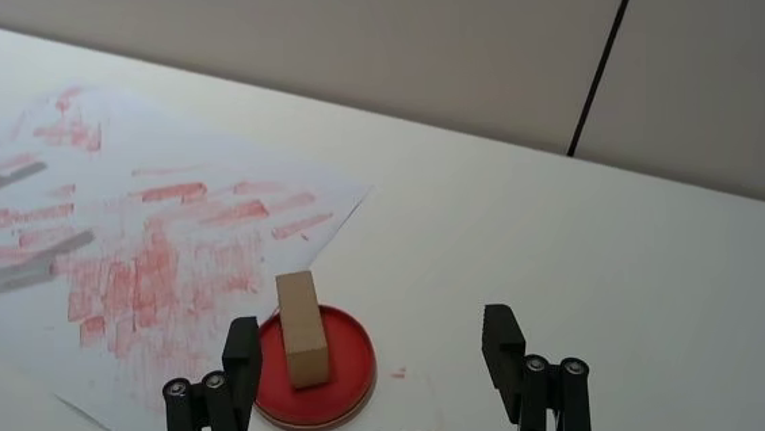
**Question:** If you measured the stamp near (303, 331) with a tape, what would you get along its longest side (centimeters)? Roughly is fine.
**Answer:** 5 cm

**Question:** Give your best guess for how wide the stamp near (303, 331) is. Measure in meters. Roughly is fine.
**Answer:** 0.02 m

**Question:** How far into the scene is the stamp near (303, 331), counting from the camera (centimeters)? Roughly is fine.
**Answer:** 24 cm

